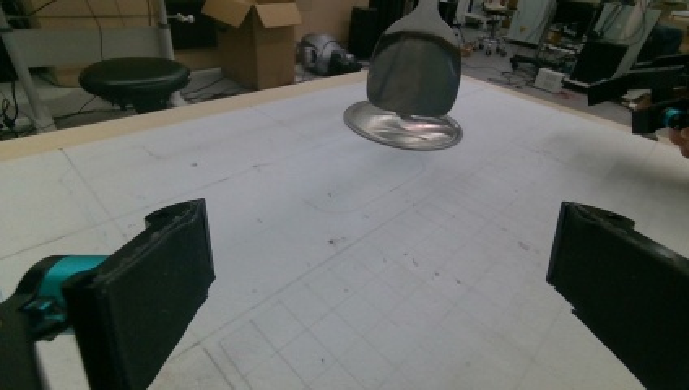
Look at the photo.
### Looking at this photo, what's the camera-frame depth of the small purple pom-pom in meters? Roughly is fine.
not in the image

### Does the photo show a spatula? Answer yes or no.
yes

